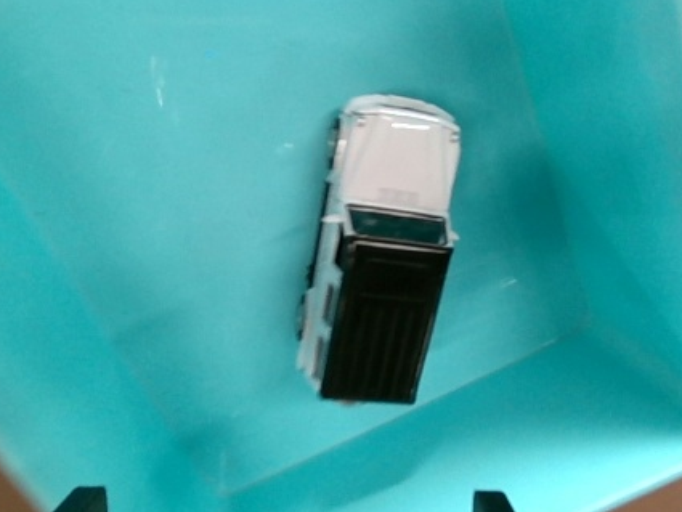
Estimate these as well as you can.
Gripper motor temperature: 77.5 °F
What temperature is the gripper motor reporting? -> The gripper motor is reporting 77.5 °F.
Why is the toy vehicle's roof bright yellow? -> The toy vehicle's roof is black, not yellow.
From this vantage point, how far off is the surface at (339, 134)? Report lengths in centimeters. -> 26
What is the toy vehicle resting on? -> The bottom of a turquoise bin.
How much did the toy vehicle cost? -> Can't tell from the photo.
